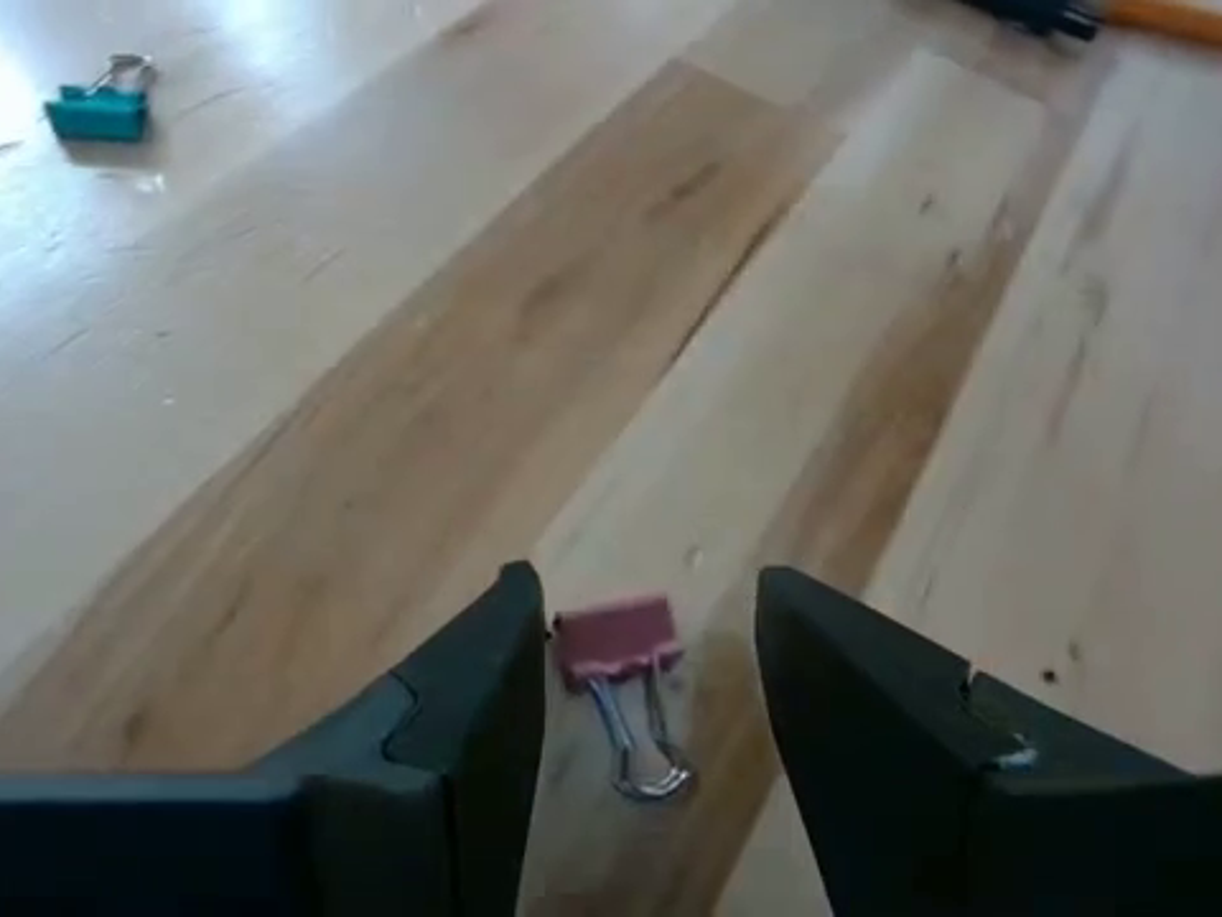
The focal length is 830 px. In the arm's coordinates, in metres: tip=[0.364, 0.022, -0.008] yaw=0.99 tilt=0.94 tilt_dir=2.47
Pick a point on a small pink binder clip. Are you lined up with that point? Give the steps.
Small pink binder clip: pixel (619, 645)
Where the gripper would land if it went straight down: (657, 628)
Gap right in the picture ≈ -0.005 m
Gap up in the picture ≈ -0.003 m
Picture right, in the arm's axes = (cos(yaw), sin(yaw)) = (cos(0.99), sin(0.99)) = (0.549, 0.836)
Picture up, in the arm's axes = (-sin(yaw), cos(yaw)) = (-0.836, 0.549)
Move = gap right · picture right + gap up · picture up = -0.005 · (0.549, 0.836) + (-0.003) · (-0.836, 0.549) = (0.000, -0.006) m
Target = tip + move = (0.364, 0.022) + (0.000, -0.006) = (0.364, 0.016) m
Distance to move = √(0.000² + (-0.006)²) = 0.006 m
Lined up (within 0.02 m)? 0.006 < 0.02, so yes
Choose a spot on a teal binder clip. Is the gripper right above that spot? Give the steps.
Teal binder clip: pixel (95, 103)
Where the gripper would land if it went straight down: (657, 628)
Gap right in the picture ≈ -0.101 m
Gap up in the picture ≈ 0.093 m
Picture right, in the arm's axes = (cos(yaw), sin(yaw)) = (cos(0.99), sin(0.99)) = (0.549, 0.836)
Picture up, in the arm's axes = (-sin(yaw), cos(yaw)) = (-0.836, 0.549)
Move = gap right · picture right + gap up · picture up = -0.101 · (0.549, 0.836) + 0.093 · (-0.836, 0.549) = (-0.133, -0.033) m
Target = tip + move = (0.364, 0.022) + (-0.133, -0.033) = (0.231, -0.011) m
Distance to move = √((-0.133)² + (-0.033)²) = 0.137 m
Lined up (within 0.02 m)? 0.137 ≥ 0.02, so no
